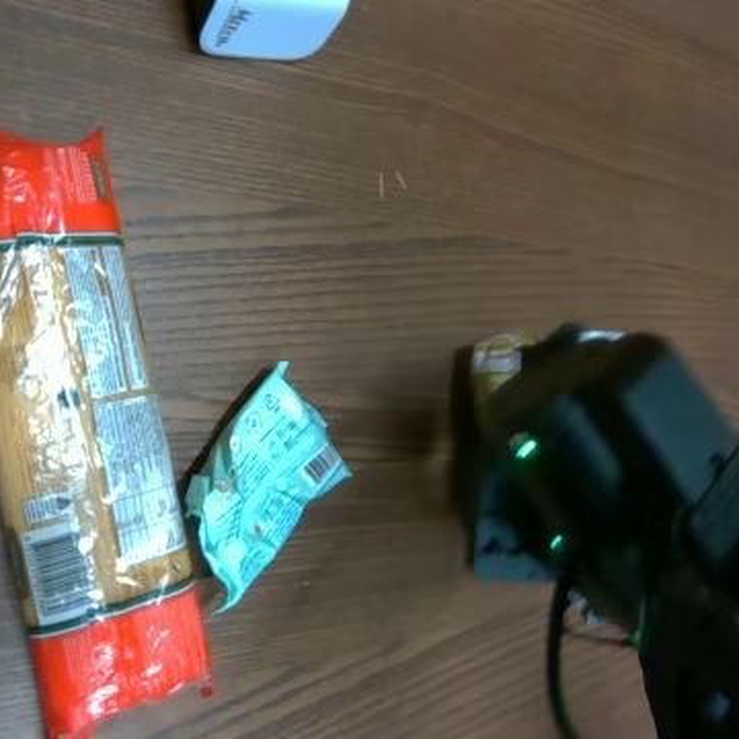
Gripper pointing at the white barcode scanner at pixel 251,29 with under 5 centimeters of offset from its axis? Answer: no
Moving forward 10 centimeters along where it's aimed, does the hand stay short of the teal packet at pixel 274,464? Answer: yes
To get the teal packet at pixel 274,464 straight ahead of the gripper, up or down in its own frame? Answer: down
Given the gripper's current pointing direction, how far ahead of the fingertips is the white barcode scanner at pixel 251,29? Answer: about 0.377 meters
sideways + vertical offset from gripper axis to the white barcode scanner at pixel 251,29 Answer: 0.017 meters to the left; 0.081 meters up
